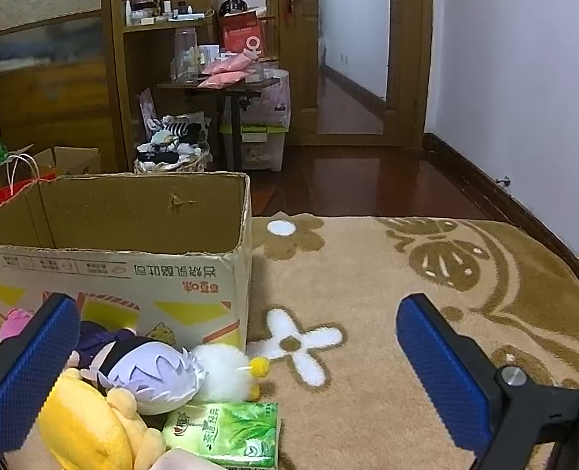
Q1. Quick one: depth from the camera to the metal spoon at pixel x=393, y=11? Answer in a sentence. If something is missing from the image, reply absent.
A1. absent

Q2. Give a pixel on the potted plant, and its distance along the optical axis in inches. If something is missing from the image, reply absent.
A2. absent

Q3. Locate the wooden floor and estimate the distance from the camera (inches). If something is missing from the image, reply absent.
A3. x=363, y=180, 68.3 in

